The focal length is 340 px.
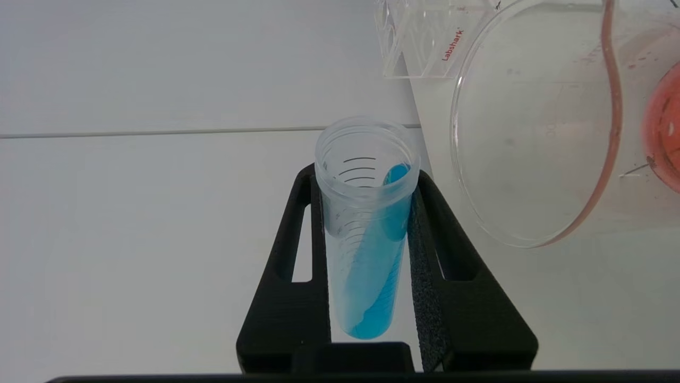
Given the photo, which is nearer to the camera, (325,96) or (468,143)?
(468,143)

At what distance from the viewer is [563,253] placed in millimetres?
246

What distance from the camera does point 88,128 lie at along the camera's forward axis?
0.392m

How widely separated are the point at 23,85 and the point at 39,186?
0.138m

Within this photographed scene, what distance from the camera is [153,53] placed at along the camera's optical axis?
0.438 m

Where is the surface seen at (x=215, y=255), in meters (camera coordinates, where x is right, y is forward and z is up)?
(-0.126, 0.356, -0.069)

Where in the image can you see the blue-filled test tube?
(366, 234)

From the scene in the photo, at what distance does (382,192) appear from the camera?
0.343 ft

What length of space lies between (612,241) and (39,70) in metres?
0.594

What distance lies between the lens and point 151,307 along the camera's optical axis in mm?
330

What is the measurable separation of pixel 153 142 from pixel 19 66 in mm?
197

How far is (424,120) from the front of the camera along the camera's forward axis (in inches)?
17.18

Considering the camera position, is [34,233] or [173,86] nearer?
[34,233]

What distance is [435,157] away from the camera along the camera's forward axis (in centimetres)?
42.7

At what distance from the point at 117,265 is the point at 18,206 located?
125mm

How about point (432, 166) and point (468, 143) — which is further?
point (432, 166)

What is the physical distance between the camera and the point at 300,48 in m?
0.472

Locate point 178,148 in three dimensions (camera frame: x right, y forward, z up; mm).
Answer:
(-183, 396, 47)
